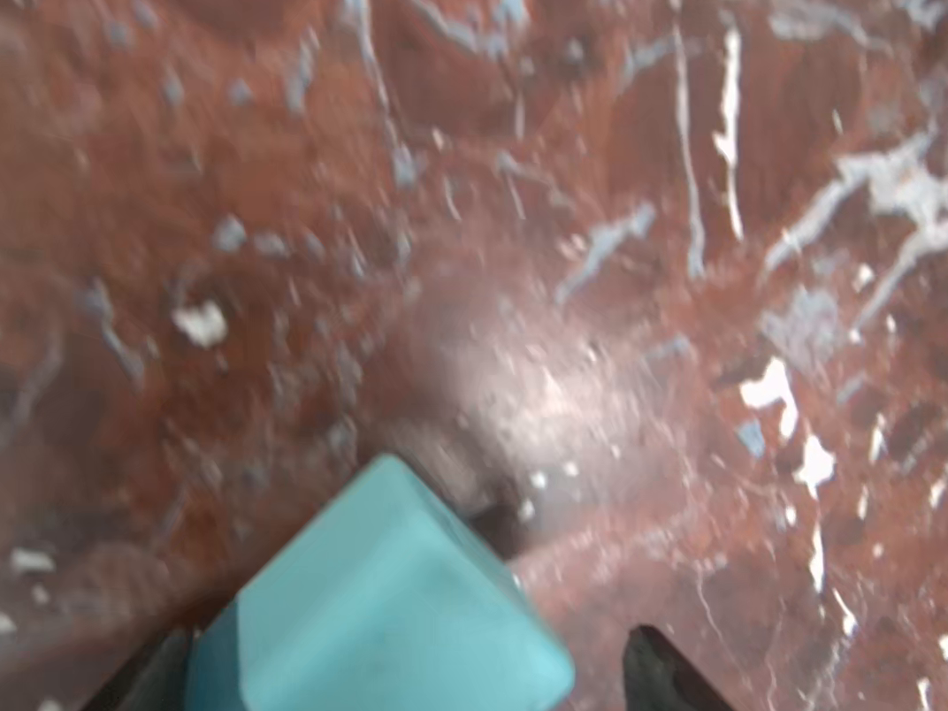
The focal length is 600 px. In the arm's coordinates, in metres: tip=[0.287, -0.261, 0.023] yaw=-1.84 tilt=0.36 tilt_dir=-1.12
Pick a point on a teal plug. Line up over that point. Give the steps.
Teal plug: at (370, 658)
Where the gripper would land: (404, 667)
Error right in the picture ≈ -0.008 m
Error up in the picture ≈ 0.013 m
Picture right, in the arm's axes = (cos(yaw), sin(yaw)) = (cos(-1.84), sin(-1.84)) = (-0.266, -0.964)
Picture up, in the arm's axes = (-sin(yaw), cos(yaw)) = (0.964, -0.266)
Move = error right * picture right + error up * picture up = -0.008 * (-0.266, -0.964) + 0.013 * (0.964, -0.266) = (0.015, 0.004) m
Goal = tip + move = (0.287, -0.261) + (0.015, 0.004) = (0.302, -0.257) m
Length of the move = sqrt(0.015^2 + 0.004^2) = 0.016 m
Already lined up (within 0.02 m)? 0.016 < 0.02, so yes
